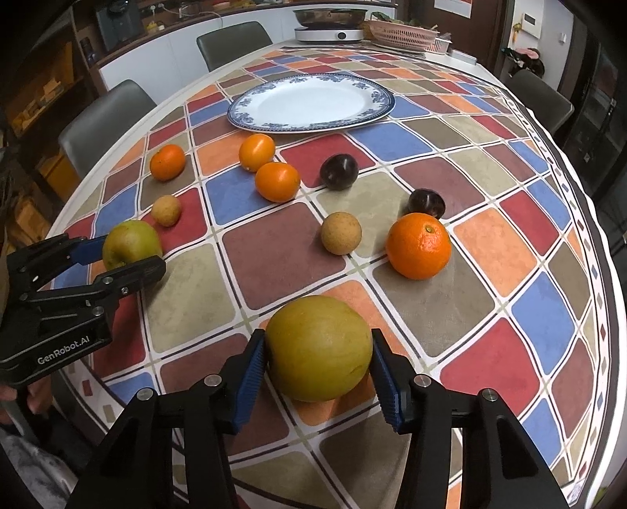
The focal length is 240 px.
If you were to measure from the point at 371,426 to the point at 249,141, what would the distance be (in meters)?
0.23

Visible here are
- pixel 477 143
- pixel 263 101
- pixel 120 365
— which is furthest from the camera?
pixel 263 101

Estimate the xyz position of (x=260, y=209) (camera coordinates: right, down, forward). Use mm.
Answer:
(-43, -47, 180)

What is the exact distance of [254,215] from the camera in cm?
17.7

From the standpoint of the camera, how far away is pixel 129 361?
12.6 cm

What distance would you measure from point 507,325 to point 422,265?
0.271 feet

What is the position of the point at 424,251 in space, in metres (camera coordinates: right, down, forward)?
(0.058, -0.010, 0.123)

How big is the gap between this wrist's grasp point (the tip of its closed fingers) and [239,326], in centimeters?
4.8

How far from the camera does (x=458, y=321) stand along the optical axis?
0.428 ft

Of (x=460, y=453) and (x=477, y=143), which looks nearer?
(x=460, y=453)

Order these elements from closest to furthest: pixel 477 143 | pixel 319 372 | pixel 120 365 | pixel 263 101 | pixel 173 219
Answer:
pixel 319 372 < pixel 120 365 < pixel 173 219 < pixel 477 143 < pixel 263 101

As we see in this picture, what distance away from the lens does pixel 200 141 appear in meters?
0.24

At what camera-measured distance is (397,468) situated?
93 mm

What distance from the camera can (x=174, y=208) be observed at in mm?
170

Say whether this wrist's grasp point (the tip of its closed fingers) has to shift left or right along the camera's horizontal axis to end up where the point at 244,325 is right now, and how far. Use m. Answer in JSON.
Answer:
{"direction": "left", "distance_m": 0.044}

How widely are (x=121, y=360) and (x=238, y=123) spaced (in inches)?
10.35

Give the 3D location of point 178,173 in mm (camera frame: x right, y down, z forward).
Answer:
(-147, -102, 210)

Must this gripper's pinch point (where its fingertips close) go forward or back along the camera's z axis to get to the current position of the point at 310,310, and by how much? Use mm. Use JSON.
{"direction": "back", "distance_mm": 33}

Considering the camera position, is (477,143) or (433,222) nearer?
(433,222)

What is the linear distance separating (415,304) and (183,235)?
0.18 metres

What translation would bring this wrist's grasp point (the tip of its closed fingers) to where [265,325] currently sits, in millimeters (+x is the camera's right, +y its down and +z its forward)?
(-32, -4, 8)

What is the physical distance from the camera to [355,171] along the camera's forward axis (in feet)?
0.54

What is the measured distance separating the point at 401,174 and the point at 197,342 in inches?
8.06

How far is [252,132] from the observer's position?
0.787 ft

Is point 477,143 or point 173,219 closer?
point 173,219

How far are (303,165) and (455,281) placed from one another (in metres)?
0.16

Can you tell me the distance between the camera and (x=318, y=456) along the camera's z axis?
0.10 meters
